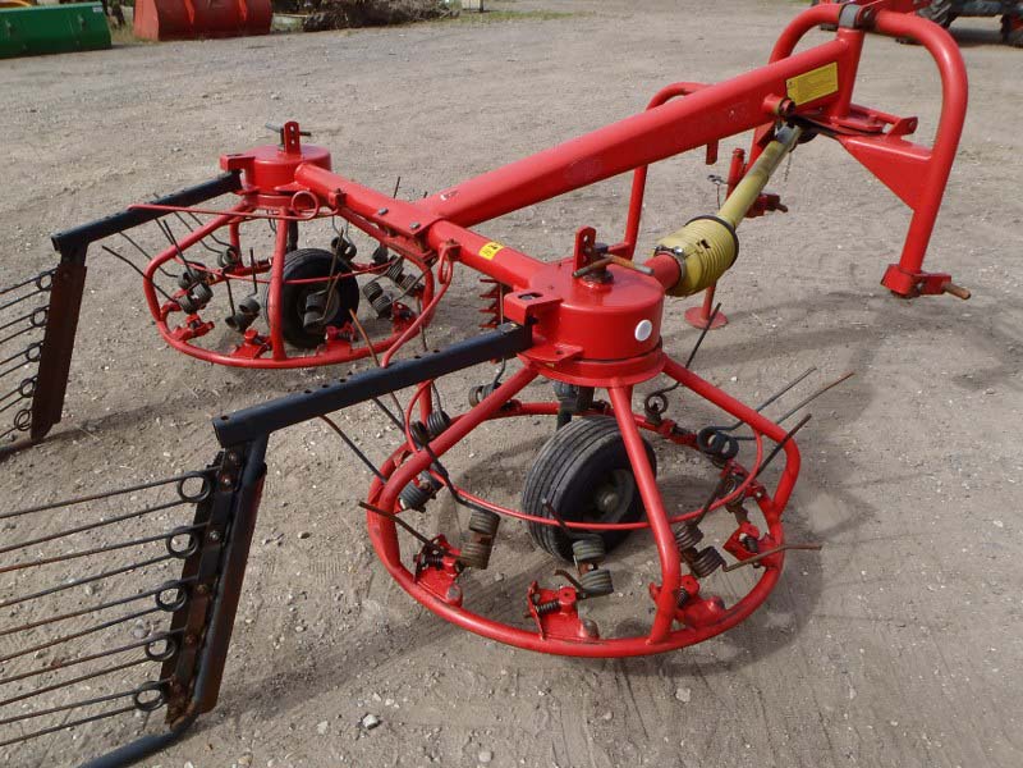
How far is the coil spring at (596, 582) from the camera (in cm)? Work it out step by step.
Edges: (579, 582), (612, 582)
True span ≈ 6.9 cm
Apparent span = 612 - 579 = 33 px
Focal length ≈ 830 px
Distance = focal length · true span / apparent span = 830 · 6.9 / 33 = 173.5 cm
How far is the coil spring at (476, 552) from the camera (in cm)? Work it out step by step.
Edges: (460, 550), (492, 550)
True span ≈ 6.8 cm
Apparent span = 492 - 460 = 32 px
Distance = focal length · true span / apparent span = 830 · 6.8 / 32 = 176.4 cm
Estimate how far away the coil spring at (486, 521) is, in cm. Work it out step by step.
Edges: (469, 518), (498, 526)
True span ≈ 6.6 cm
Apparent span = √((498 - 469)² + (526 - 518)²) = 30 px
Distance = focal length · true span / apparent span = 830 · 6.6 / 30 = 182.6 cm
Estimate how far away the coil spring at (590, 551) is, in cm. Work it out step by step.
Edges: (571, 549), (605, 550)
True span ≈ 7.1 cm
Apparent span = √((605 - 571)² + (550 - 549)²) = 34 px
Distance = focal length · true span / apparent span = 830 · 7.1 / 34 = 173.3 cm
